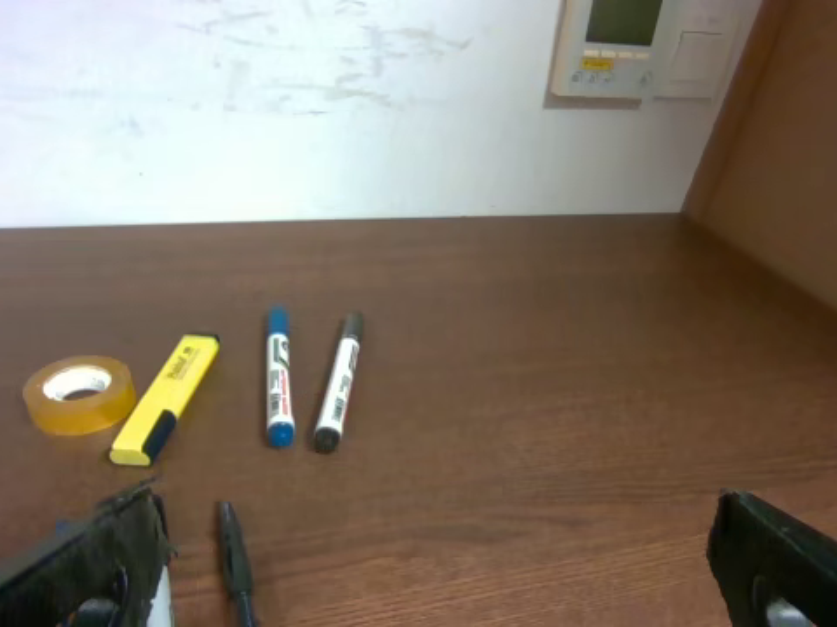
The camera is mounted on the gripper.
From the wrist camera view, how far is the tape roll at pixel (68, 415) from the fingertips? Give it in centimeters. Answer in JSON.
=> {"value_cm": 31.2}
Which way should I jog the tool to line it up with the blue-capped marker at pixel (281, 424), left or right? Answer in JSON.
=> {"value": "left"}
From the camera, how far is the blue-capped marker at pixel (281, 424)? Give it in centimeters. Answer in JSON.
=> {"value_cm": 33.1}
